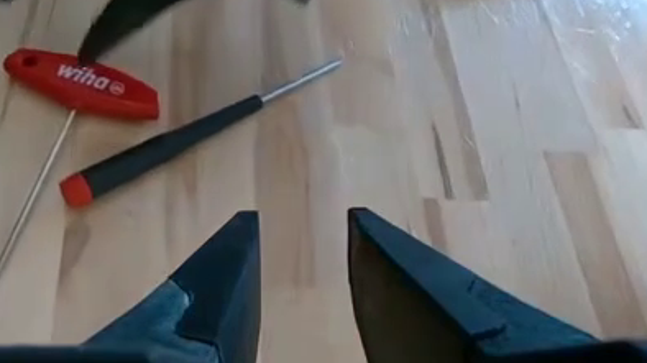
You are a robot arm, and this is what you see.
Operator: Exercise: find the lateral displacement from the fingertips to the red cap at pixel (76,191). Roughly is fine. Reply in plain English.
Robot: For the red cap at pixel (76,191): 90 mm to the left.
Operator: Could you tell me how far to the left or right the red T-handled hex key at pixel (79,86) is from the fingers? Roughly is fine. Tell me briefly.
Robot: Approximately 96 mm to the left.
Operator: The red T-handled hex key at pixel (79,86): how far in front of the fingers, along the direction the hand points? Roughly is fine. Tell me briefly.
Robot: 152 mm in the pointing direction.
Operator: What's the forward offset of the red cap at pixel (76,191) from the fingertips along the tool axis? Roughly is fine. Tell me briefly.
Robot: Roughly 114 mm.
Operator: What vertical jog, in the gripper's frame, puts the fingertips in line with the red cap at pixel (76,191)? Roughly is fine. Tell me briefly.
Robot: Shift 47 mm down.
